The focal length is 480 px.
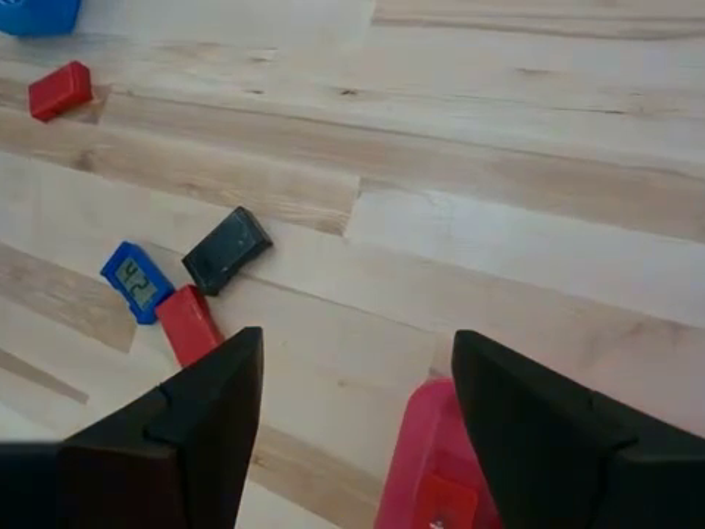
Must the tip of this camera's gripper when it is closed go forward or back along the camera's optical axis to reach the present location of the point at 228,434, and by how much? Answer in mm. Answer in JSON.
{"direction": "back", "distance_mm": 34}

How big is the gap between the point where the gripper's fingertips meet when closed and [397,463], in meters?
0.217

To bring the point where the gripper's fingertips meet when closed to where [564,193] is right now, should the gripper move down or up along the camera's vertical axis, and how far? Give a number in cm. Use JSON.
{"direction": "up", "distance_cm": 6.2}

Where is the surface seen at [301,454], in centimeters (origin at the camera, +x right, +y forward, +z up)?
(-3.4, 31.6, -12.7)

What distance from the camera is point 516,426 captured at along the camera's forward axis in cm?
8.1

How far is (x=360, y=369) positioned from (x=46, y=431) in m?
0.282

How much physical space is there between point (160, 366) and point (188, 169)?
6.27 inches

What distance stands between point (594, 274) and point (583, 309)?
21 mm

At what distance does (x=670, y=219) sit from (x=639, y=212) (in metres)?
0.015

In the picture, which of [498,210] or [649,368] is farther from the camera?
[498,210]

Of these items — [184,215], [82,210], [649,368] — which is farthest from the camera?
[82,210]

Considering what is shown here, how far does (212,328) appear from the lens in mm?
338

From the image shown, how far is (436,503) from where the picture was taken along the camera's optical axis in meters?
0.282

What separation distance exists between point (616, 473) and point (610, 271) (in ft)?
0.825

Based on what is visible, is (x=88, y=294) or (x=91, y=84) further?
(x=91, y=84)

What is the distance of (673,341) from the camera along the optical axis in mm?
268

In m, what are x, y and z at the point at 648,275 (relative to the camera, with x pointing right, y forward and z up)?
(0.163, 0.277, -0.006)

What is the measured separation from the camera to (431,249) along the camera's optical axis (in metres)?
0.314

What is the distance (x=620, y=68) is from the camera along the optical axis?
0.299m

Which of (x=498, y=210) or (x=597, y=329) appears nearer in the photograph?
(x=597, y=329)

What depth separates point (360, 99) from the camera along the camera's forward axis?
346mm

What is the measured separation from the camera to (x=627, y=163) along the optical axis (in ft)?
0.948

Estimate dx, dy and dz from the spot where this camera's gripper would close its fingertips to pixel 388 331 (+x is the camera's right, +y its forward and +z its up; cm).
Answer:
(2.1, 20.4, -2.4)

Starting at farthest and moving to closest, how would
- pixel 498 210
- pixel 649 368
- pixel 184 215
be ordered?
pixel 184 215, pixel 498 210, pixel 649 368

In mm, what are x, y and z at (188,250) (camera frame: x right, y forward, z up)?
(-130, 369, 11)

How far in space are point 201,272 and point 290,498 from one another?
0.168 m

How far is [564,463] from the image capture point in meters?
0.069
